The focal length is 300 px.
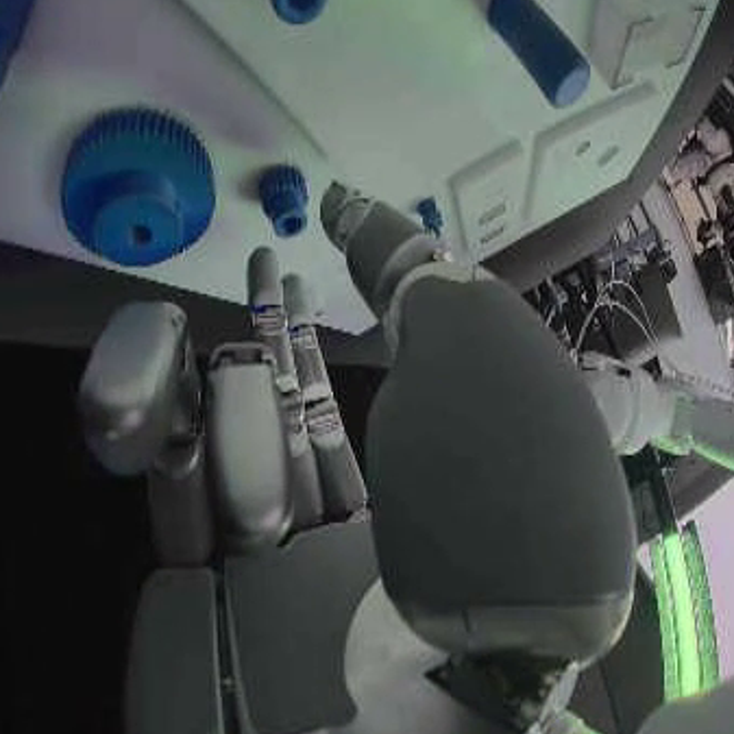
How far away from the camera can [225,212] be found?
0.121m

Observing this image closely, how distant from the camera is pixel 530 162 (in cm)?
17.4

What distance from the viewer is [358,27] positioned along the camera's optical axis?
0.073 m

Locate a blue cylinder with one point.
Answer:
(539, 42)

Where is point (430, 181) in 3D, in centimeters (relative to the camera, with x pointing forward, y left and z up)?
(16.5, -3.9, 9.2)

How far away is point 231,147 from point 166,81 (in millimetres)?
35

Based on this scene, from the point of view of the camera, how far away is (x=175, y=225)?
0.296 feet

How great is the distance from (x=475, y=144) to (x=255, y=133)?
125 mm

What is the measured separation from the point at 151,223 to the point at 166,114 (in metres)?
0.032

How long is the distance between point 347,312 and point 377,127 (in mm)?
181

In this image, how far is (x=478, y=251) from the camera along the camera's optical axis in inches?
10.63

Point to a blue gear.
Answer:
(136, 186)

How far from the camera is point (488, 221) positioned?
220 mm

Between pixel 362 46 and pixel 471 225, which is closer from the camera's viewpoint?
pixel 362 46

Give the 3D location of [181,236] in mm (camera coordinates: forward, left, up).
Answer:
(101, 76, 42)

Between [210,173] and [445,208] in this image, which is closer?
[210,173]

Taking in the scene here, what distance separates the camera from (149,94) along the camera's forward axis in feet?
0.202

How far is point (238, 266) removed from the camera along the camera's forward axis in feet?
0.518

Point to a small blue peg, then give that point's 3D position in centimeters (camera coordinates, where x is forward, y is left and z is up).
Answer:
[284, 194], at (11.5, 3.6, 5.9)

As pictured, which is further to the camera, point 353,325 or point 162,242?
point 353,325
